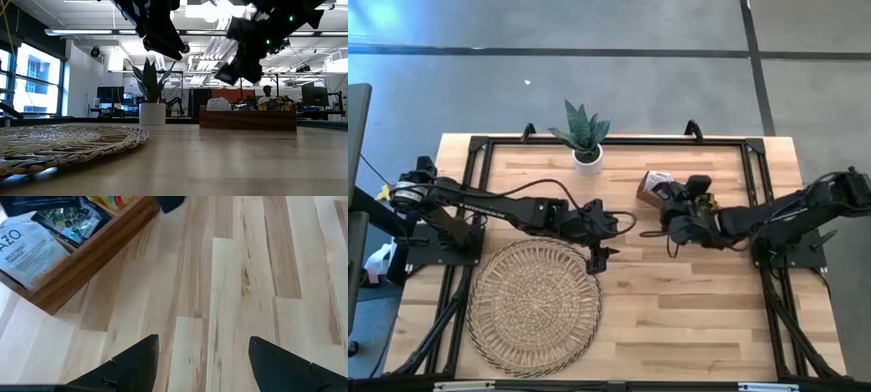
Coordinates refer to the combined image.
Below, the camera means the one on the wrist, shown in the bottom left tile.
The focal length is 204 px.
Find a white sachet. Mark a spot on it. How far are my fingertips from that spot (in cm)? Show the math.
Where the fingertips would meet: at (208, 346), depth ~ 11.0 cm
White sachet: at (22, 249), depth ~ 23.0 cm
Forward = object depth - fingertip depth = 23.0 - 11.0 = 12.0 cm
Right of the fingertips ~ -20.1 cm
Down from the fingertips ~ -8.9 cm
Total distance = sqrt(forward**2 + right**2 + down**2) = sqrt(12.0**2 + (-20.1)**2 + (-8.9)**2) = 25.0 cm
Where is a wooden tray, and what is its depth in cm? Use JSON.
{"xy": [88, 255], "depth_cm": 27.4}
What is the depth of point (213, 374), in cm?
24.7
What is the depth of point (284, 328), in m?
0.272
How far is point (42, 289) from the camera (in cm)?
24.0
